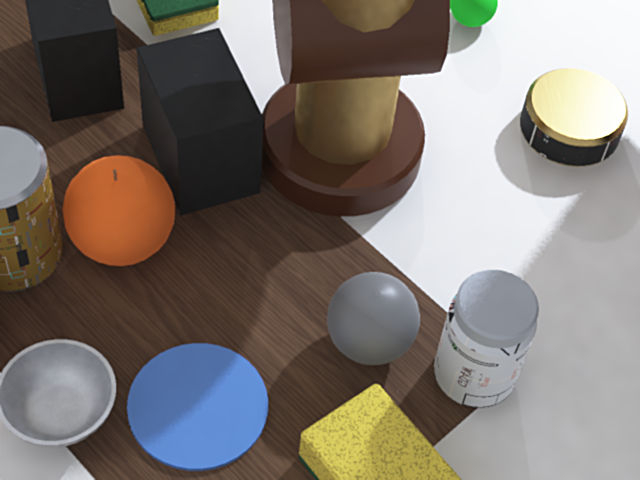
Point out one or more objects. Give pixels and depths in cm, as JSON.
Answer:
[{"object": "can", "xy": [573, 117], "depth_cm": 101.8}, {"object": "box", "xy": [200, 120], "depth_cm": 91.5}]

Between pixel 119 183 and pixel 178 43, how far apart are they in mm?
129

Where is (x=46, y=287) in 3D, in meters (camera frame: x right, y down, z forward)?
(-0.204, 0.035, 0.934)

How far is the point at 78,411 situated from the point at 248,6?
16.63 inches

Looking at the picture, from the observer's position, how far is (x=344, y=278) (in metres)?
0.96

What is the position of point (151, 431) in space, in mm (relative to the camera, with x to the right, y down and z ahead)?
(-117, 133, 867)

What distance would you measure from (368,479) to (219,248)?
0.770ft

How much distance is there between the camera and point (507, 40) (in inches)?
43.82

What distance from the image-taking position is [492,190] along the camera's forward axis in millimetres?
1014

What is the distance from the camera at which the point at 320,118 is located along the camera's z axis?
3.085ft

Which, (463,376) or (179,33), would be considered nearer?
(463,376)

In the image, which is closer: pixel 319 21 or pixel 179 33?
pixel 319 21

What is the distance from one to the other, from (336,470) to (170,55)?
34.2 cm

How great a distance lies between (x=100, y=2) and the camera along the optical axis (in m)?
0.98

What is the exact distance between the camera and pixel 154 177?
3.004 feet

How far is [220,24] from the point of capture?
1.10m

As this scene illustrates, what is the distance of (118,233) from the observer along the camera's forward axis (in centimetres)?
89.5

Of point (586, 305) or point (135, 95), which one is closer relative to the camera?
point (586, 305)
